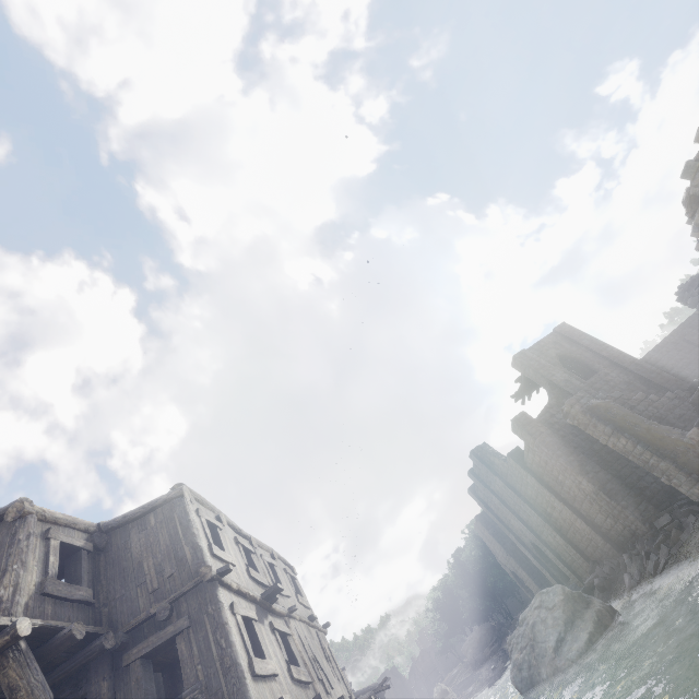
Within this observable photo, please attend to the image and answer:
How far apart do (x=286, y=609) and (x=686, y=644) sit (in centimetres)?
1272

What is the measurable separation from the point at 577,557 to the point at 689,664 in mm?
19823

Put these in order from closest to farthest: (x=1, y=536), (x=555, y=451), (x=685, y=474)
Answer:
1. (x=1, y=536)
2. (x=685, y=474)
3. (x=555, y=451)

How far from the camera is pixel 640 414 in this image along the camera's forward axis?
61.1 feet

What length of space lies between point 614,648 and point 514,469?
1289 cm

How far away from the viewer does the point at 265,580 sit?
37.1 feet

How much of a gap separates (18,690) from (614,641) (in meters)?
22.3

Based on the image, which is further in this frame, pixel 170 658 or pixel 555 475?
pixel 555 475

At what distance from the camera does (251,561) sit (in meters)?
11.6

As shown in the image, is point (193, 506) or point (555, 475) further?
point (555, 475)

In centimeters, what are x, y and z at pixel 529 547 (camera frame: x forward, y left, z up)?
(3544, -1822, -2010)

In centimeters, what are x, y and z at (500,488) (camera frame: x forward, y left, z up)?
(3359, -1454, -1339)

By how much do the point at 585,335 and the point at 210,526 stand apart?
99.5 ft

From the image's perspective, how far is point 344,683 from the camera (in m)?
12.7

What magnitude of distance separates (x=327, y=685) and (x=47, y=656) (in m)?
7.84

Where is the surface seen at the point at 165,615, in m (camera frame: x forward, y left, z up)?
(7.33, 3.86, -5.58)

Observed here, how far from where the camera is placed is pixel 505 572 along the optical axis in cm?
4875

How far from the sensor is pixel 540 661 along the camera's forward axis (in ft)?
61.8

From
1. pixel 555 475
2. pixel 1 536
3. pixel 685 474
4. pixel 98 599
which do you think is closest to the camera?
pixel 1 536

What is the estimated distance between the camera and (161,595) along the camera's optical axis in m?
7.74

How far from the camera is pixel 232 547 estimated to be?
10570mm

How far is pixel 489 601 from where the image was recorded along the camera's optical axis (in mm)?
53812
